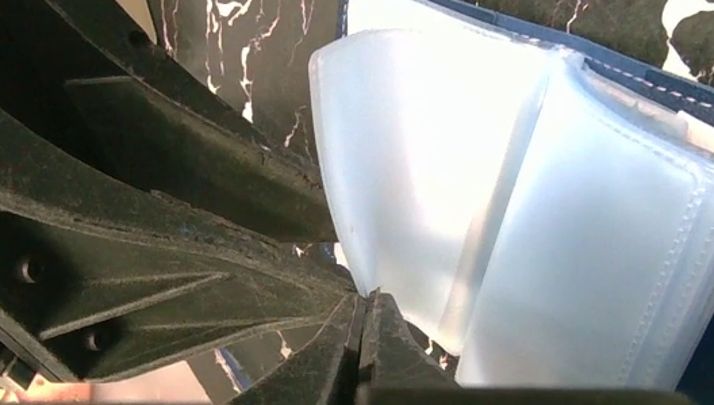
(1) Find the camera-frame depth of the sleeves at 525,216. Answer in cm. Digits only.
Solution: 13
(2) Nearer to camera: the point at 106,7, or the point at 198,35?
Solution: point at 106,7
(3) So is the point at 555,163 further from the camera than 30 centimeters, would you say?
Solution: no
